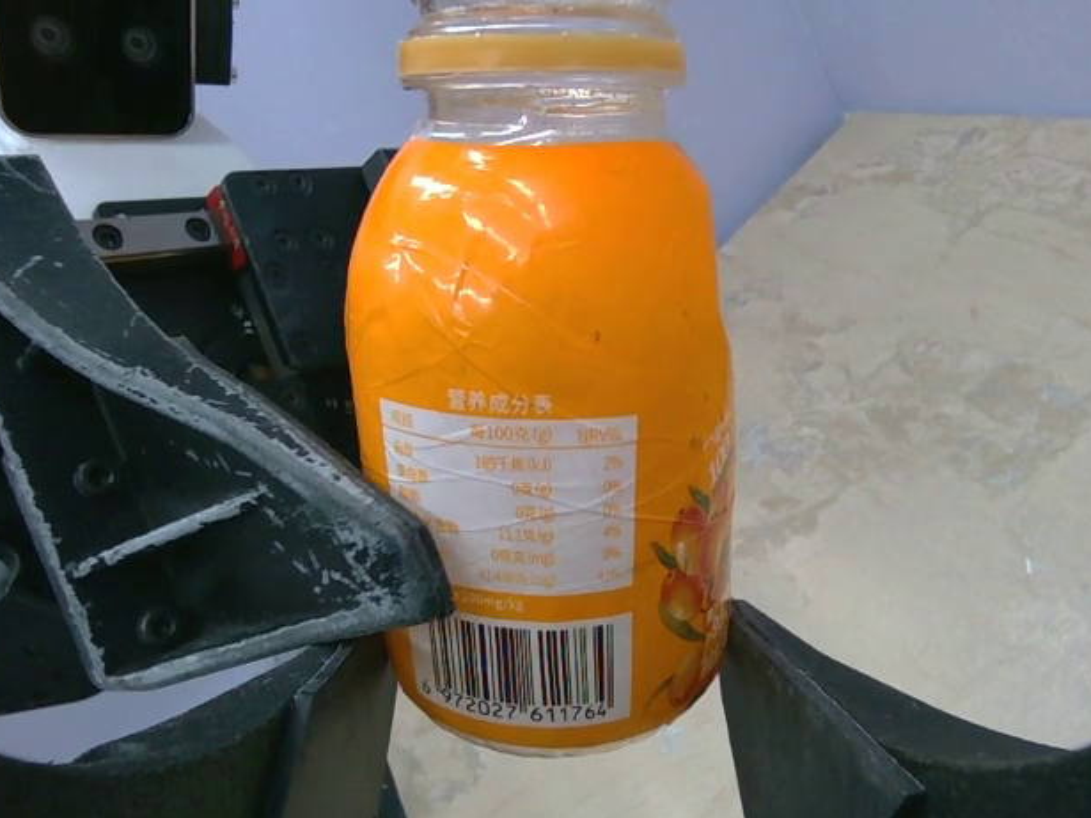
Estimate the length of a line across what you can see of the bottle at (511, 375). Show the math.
Actual span: about 5.2 cm
Endpoints: (355, 396), (728, 347)
Span in the image = sqrt((728 - 355)^2 + (396 - 347)^2) = 376 px
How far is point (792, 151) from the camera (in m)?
0.770
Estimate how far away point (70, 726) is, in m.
0.673
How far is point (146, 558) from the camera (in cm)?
13.9
